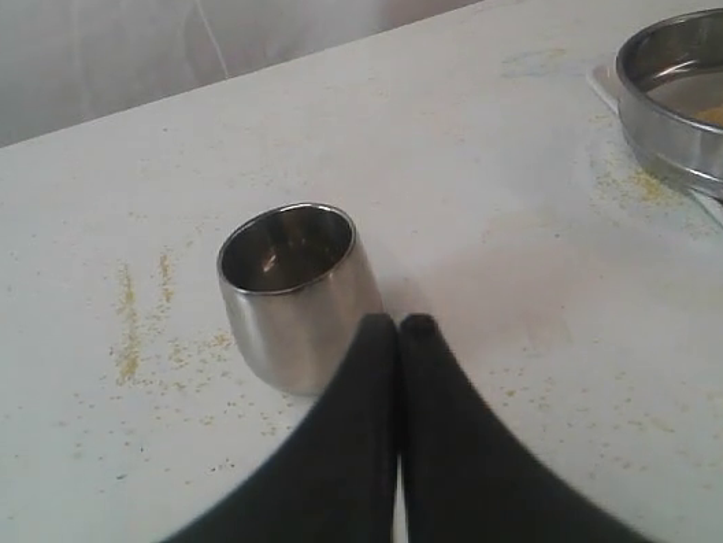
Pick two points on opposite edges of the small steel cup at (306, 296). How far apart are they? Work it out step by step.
Actual size: about 7.0 cm
Opposite edges: (231, 325), (371, 272)
Apparent size = sqrt((371 - 231)^2 + (325 - 272)^2) = 150 px
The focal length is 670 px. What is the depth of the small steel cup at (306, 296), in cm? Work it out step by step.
Depth = focal length * actual size / apparent size = 670 * 7.0 / 150 = 31.3 cm
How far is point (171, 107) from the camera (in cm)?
67.4
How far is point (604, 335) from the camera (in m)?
0.332
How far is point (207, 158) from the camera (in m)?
0.564
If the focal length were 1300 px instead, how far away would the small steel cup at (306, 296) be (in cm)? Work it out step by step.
Depth = focal length * actual size / apparent size = 1300 * 7.0 / 150 = 60.7 cm
